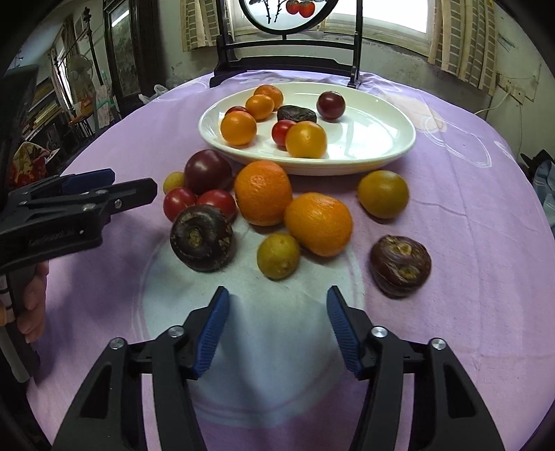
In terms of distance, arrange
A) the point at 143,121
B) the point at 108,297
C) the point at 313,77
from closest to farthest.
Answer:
1. the point at 108,297
2. the point at 143,121
3. the point at 313,77

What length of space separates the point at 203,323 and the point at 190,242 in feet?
0.19

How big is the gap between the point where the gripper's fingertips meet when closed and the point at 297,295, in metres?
0.01

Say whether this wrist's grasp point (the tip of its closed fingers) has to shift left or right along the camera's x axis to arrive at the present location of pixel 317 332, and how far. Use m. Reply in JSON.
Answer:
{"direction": "right", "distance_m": 0.021}

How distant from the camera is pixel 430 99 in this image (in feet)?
1.09

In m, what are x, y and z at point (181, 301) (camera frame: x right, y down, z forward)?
(-0.063, 0.042, 0.124)

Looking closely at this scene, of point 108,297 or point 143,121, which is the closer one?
point 108,297

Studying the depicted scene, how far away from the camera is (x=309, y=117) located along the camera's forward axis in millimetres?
209

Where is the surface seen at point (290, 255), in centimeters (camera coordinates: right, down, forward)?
(0.6, 1.1, 12.0)

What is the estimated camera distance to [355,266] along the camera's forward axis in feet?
0.44

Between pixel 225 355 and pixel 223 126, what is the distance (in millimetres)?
201

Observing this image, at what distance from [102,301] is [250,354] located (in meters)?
0.13

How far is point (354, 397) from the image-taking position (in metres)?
0.09

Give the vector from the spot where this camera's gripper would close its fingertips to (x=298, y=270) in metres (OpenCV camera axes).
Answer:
(0.011, -0.014, 0.006)

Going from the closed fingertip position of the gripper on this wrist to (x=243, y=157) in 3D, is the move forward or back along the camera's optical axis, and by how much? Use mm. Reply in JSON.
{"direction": "forward", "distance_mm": 25}

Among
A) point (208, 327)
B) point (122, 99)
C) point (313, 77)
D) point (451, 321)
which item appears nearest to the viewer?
point (208, 327)

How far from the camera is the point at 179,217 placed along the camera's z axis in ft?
0.42

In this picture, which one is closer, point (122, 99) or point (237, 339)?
point (237, 339)

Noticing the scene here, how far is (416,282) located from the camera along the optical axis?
0.334 ft

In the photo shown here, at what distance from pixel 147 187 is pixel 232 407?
5.79 inches

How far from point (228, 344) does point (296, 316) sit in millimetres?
43

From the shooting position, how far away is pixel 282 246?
0.393 feet

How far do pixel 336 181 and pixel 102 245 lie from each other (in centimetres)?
22.9

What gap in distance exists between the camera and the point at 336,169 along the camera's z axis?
0.15 metres

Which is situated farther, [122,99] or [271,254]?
[122,99]

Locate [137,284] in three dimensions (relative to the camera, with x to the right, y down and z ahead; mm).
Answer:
(-105, 36, 131)

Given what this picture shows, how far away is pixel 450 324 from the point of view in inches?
3.97
